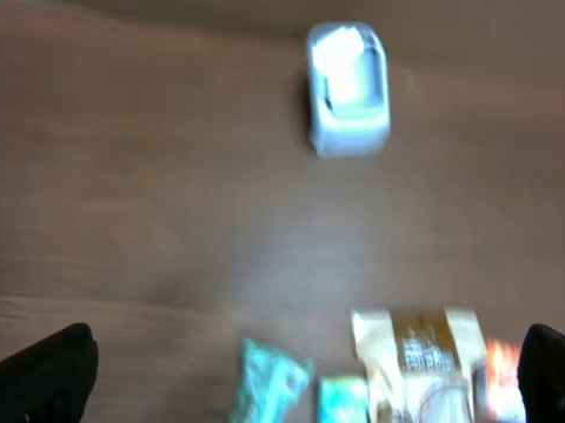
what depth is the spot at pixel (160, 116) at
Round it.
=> about 50 cm
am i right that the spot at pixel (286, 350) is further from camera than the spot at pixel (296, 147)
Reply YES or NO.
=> NO
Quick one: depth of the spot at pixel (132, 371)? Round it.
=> about 41 cm
